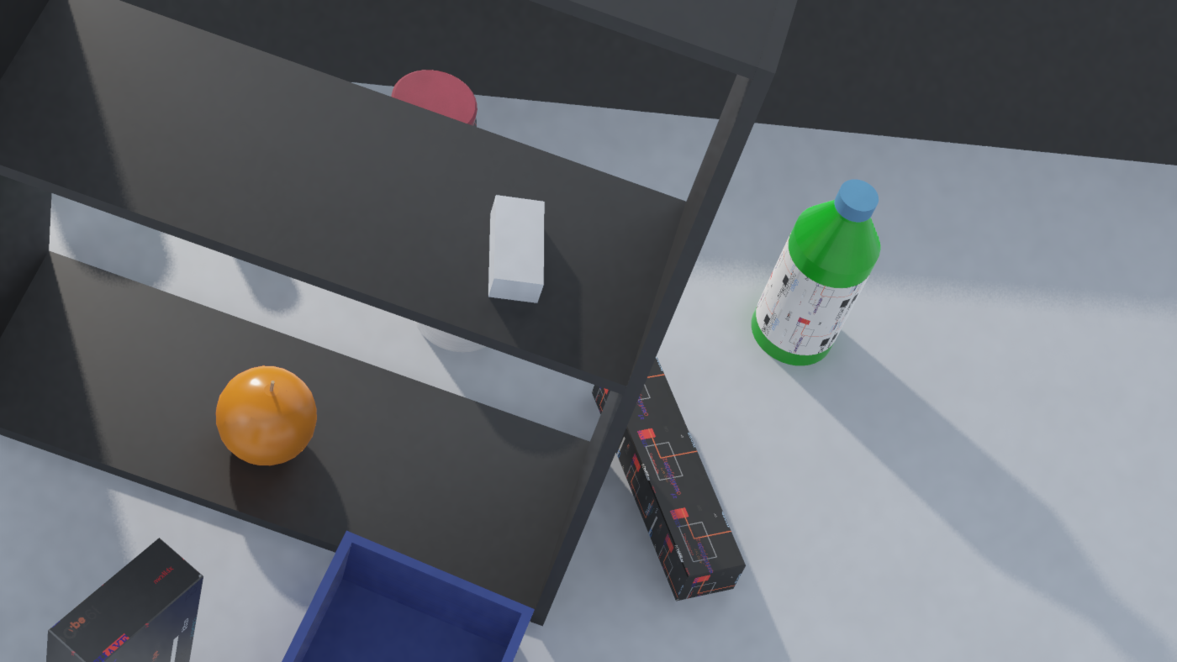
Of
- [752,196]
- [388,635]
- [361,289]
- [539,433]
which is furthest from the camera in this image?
[752,196]

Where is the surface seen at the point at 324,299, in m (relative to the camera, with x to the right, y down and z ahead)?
(-0.200, -0.024, 1.727)

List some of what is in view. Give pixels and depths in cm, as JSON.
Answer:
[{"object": "block", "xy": [516, 249], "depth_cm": 138.8}]

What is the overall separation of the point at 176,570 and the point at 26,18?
0.357 m

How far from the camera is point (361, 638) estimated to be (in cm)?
156.3

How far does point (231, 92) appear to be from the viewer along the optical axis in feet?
4.713

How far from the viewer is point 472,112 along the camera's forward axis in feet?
5.543

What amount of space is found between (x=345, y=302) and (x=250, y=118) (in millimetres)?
323

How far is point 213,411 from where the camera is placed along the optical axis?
1636 mm

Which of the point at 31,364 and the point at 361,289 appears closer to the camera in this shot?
the point at 361,289

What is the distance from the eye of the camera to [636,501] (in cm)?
167.9

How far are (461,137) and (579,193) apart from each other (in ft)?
0.275

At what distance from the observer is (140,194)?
4.509ft

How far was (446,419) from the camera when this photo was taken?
1.676 meters

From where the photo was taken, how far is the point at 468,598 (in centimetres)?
155.1

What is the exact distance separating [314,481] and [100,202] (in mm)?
329

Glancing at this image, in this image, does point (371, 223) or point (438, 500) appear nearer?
point (371, 223)

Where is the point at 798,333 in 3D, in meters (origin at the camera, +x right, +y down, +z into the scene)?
(0.162, 0.002, 1.756)
